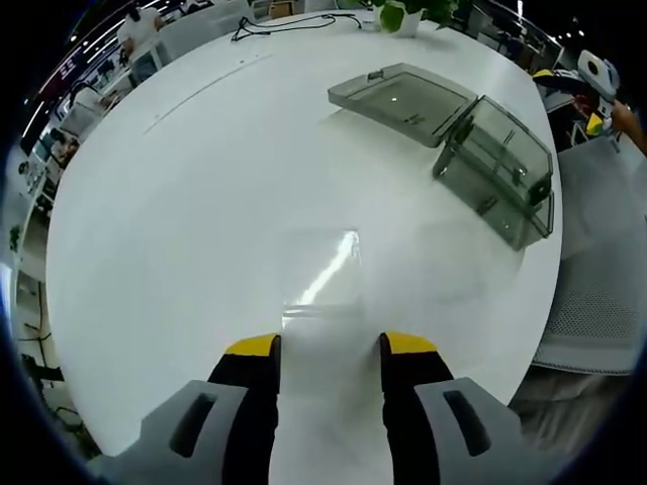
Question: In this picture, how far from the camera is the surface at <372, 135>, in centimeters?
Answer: roughly 18.3 cm

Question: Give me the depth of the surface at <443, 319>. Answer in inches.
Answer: roughly 4.8 in

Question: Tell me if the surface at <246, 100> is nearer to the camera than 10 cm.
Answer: no

